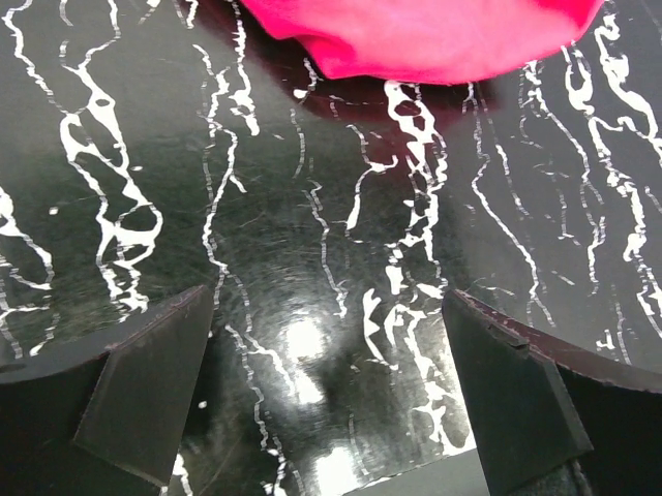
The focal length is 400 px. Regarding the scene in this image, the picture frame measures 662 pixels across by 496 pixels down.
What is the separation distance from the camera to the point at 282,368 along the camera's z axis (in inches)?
7.11

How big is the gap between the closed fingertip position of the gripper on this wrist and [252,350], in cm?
5.2

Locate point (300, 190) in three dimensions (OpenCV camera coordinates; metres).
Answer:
(-0.016, -0.031, 0.203)

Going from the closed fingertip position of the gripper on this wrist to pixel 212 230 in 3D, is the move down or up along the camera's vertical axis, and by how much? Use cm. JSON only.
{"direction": "up", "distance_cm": 2.9}

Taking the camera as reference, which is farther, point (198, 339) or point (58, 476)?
point (198, 339)

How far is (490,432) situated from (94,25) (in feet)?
0.81

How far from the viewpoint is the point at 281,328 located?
185 mm

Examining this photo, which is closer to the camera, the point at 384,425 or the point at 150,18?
the point at 384,425

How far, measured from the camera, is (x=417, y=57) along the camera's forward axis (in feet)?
0.69

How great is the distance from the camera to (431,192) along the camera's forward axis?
0.723ft

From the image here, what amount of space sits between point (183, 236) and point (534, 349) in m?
0.15

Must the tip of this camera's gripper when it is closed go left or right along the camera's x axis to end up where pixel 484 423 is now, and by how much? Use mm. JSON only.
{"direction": "right", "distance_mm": 45}

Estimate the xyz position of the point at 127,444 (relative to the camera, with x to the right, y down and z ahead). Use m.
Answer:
(-0.046, 0.043, 0.090)

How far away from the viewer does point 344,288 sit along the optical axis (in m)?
0.20

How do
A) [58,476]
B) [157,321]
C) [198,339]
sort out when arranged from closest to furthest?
1. [58,476]
2. [157,321]
3. [198,339]

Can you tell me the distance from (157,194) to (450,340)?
0.14 m

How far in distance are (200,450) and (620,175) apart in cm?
28.7

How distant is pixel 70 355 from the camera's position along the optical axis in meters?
0.08

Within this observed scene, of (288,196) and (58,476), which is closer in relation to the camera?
(58,476)

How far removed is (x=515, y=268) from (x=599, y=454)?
6.62 inches

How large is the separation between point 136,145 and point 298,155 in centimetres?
7.8

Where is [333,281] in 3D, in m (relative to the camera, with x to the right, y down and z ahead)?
(0.001, 0.014, 0.196)

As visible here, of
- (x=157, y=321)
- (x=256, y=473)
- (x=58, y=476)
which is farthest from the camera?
(x=256, y=473)

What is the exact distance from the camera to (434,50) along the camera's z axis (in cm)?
21.0

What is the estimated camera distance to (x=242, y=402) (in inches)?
6.83

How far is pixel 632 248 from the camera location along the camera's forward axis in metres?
0.24

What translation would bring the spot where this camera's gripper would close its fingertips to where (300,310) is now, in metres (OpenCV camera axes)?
(-0.013, 0.008, 0.040)
